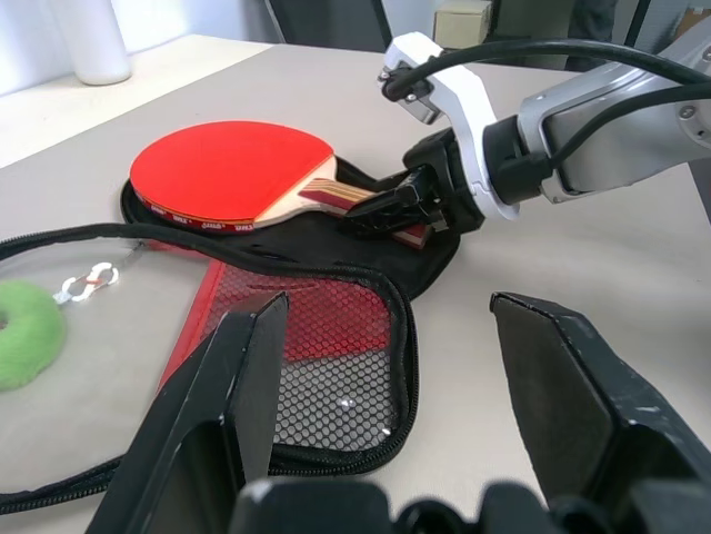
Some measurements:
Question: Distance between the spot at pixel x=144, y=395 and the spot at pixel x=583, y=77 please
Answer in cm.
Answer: Around 28.2 cm, point to point.

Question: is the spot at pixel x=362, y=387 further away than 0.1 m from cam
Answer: yes

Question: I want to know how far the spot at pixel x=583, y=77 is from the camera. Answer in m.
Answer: Roughly 0.224 m from the viewpoint.

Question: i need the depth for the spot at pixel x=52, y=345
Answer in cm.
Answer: Its depth is about 24.7 cm.

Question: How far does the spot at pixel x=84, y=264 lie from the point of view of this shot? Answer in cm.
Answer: About 30.4 cm from the camera.

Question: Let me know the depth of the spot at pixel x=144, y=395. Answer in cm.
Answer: Approximately 22.6 cm.

